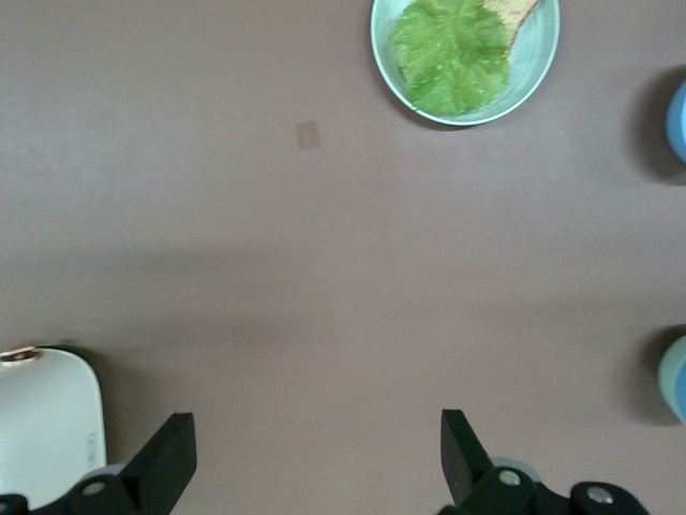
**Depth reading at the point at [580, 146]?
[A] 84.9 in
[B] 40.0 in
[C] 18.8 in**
[C]

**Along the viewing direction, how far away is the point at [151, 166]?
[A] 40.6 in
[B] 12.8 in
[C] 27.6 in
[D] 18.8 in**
[D]

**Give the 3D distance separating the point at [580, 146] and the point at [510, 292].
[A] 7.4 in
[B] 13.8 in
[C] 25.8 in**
[A]

